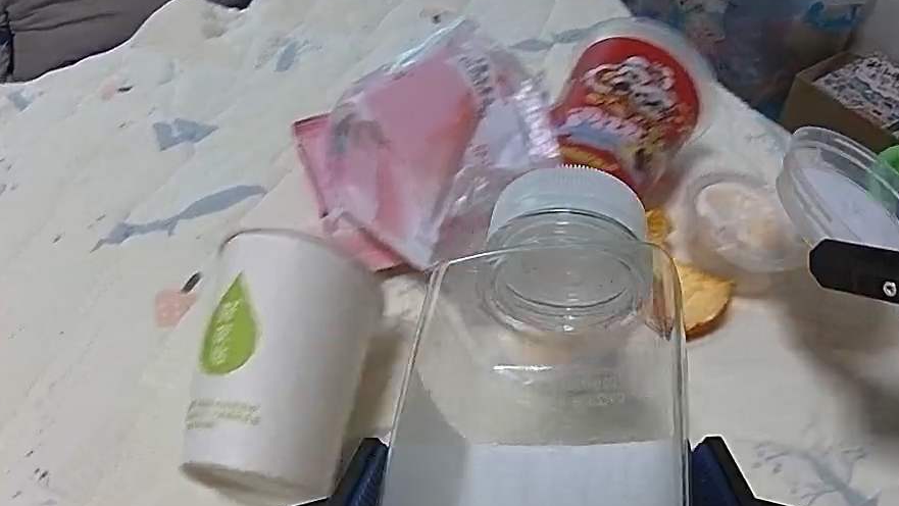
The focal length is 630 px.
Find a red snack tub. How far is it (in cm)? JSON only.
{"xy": [627, 110], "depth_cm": 29.2}
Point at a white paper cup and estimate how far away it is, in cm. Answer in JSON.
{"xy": [292, 312], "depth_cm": 19.3}
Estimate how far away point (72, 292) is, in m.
0.265
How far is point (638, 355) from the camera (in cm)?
12.4
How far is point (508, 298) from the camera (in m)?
0.134
